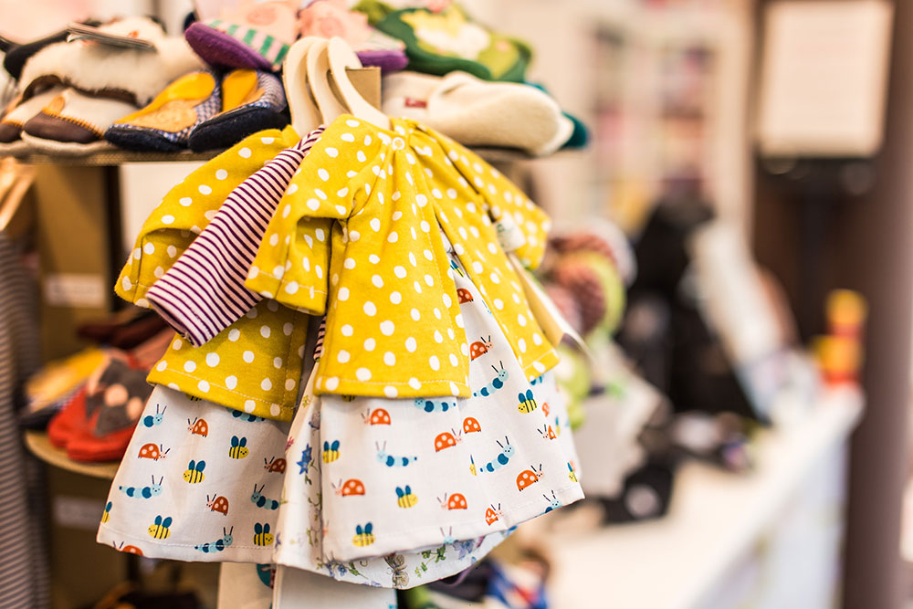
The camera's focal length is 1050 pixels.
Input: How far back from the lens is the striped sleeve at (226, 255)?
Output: 67.7 centimeters
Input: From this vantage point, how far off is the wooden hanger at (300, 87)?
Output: 76.0 centimeters
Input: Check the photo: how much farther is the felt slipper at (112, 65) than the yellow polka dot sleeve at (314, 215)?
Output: 15.7 centimeters
